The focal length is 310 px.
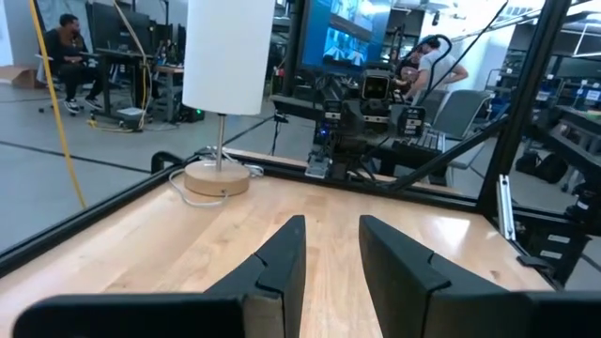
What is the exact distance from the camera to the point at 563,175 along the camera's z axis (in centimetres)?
407.5

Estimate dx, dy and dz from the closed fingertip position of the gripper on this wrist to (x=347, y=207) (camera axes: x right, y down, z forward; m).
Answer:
(0.087, 0.058, 0.550)

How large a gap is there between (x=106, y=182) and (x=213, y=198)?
2.448 m

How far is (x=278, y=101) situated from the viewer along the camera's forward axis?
1263 millimetres

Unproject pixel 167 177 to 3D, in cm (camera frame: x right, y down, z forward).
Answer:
(-29.2, 1.2, 65.4)

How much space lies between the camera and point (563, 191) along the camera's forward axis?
153.83 inches

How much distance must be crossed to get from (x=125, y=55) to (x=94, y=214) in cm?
444.0

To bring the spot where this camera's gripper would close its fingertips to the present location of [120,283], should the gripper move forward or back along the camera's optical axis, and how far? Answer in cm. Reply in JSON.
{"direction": "forward", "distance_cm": 24.9}

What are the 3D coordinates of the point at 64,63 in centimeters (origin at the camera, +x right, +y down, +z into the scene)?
(-324.8, -148.0, 409.2)

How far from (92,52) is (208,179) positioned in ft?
15.057

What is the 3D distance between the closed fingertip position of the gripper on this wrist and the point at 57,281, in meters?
0.391

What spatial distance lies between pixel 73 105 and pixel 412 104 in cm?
534.5

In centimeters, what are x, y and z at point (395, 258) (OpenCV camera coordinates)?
(2.2, 2.1, 7.3)

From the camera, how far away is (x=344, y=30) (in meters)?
1.185

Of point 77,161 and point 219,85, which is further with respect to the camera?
point 77,161

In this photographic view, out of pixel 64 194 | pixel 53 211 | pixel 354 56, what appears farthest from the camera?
pixel 64 194

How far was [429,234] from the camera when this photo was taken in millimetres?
592

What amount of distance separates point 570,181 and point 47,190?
225.77 inches

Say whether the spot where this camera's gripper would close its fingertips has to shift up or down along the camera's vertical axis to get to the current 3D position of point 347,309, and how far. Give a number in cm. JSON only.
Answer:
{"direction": "down", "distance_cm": 14.9}

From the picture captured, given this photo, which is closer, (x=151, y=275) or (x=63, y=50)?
(x=151, y=275)

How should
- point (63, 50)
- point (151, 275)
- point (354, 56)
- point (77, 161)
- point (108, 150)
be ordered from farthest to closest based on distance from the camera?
point (63, 50), point (108, 150), point (77, 161), point (354, 56), point (151, 275)

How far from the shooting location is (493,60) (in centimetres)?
409.5

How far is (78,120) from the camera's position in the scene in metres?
4.195

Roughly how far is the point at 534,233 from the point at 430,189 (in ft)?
0.822

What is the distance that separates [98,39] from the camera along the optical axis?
381.4 cm

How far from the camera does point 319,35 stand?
1.123 metres

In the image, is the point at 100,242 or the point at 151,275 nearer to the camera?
the point at 151,275
